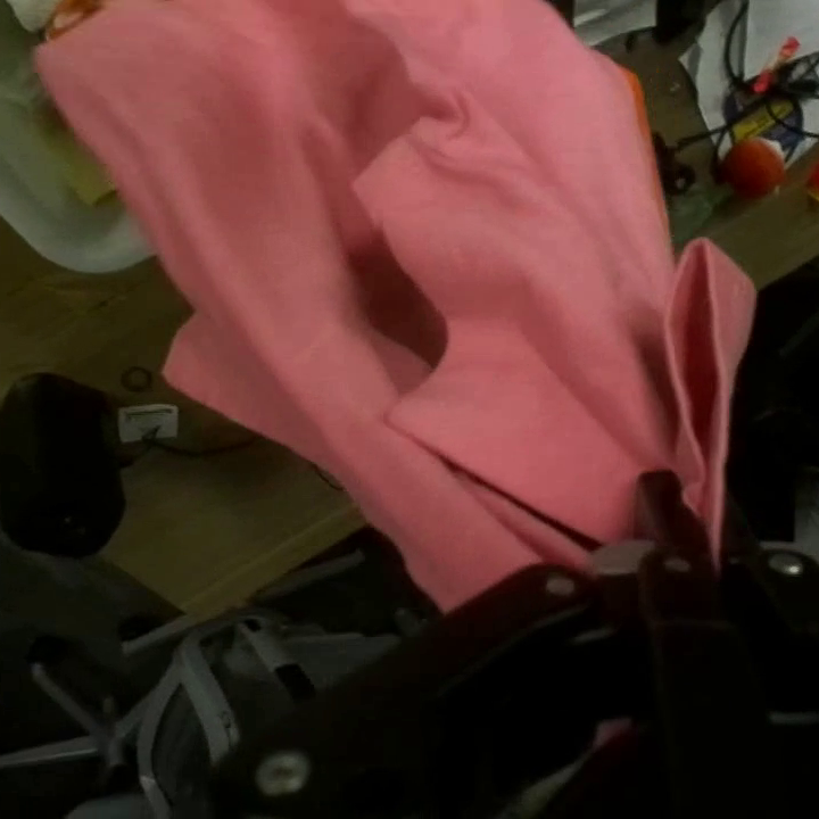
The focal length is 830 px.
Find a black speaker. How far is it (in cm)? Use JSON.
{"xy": [56, 465], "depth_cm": 85.5}
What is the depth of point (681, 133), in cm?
105.1
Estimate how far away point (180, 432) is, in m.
1.04
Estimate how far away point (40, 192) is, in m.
0.46
